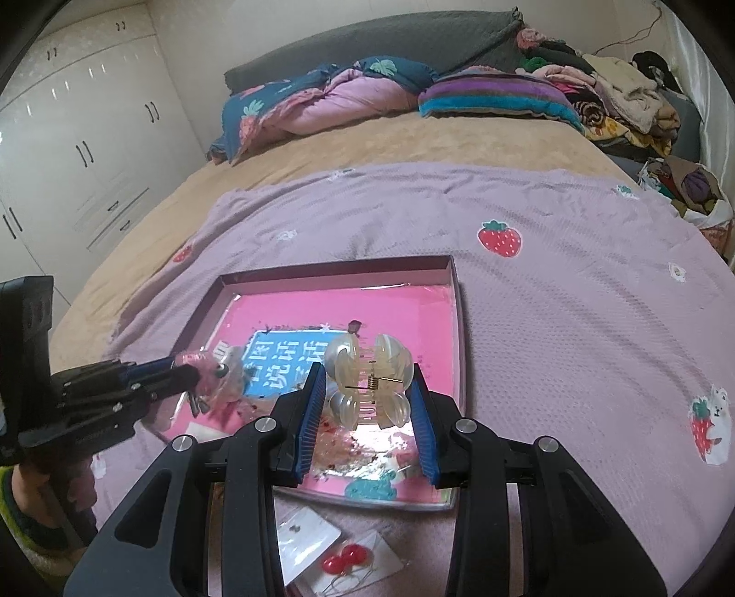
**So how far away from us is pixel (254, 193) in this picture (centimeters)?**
60.3 cm.

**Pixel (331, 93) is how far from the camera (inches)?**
38.2 in.

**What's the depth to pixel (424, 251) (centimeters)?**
33.5 cm.

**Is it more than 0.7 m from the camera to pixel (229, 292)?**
No.

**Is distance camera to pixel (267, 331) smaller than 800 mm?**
Yes.

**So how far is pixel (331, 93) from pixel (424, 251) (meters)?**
1.075 m.

